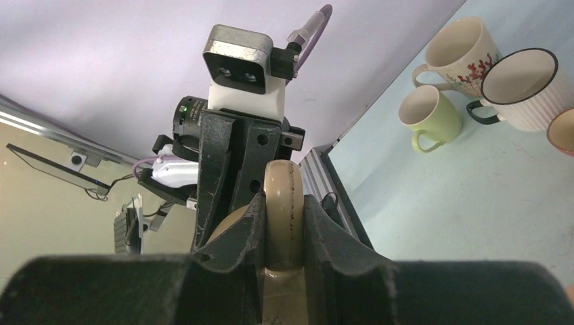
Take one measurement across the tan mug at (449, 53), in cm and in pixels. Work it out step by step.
Physical span ≈ 10.7 cm
Opposite edges: (429, 42), (485, 73)
Span in the image = √((485 − 429)² + (73 − 42)²) = 64 px
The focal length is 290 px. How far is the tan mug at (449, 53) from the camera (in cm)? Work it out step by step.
Distance = focal length × physical span ÷ span in the image = 290 × 10.7 ÷ 64 = 48.5 cm
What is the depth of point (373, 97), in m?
0.872
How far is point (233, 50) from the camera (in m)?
0.183
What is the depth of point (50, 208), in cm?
79.0
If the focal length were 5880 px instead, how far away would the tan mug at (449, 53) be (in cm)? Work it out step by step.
Distance = focal length × physical span ÷ span in the image = 5880 × 10.7 ÷ 64 = 983.1 cm
